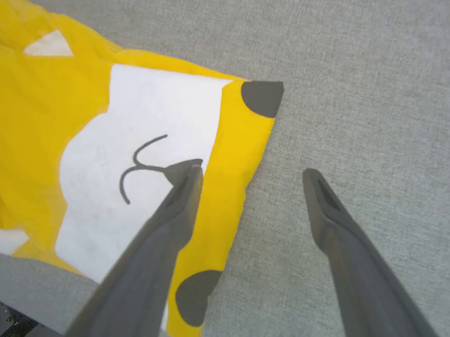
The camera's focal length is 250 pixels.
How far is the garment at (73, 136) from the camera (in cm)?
16.2
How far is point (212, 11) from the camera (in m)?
0.179
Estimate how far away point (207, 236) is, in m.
0.138
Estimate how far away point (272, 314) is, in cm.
14.3
